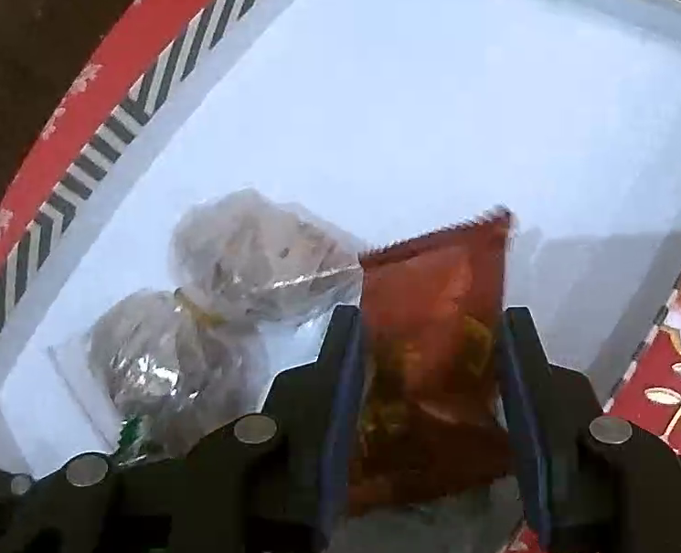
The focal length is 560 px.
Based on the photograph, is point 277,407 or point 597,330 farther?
point 597,330

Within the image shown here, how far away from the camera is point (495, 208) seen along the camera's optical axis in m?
0.182

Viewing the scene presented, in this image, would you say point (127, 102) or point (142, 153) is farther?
point (142, 153)

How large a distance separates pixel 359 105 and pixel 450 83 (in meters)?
0.038

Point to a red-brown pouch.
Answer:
[436, 324]

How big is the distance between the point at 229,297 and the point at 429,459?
8.5 cm

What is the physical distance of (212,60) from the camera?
0.822 ft

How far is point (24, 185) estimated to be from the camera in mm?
309

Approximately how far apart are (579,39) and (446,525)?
0.180 metres

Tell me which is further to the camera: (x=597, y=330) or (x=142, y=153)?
(x=142, y=153)

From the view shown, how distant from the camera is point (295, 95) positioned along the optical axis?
23.6 cm

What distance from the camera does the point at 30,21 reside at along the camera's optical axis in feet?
1.488

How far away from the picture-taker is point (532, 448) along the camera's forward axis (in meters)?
0.081

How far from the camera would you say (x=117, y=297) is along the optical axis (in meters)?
0.240

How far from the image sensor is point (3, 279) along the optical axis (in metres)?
0.231

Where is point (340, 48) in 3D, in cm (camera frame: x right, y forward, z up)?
(-0.2, 23.5, 10.0)

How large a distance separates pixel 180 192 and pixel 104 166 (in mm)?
40

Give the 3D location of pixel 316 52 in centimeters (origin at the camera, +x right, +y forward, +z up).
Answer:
(-1.3, 24.0, 10.0)
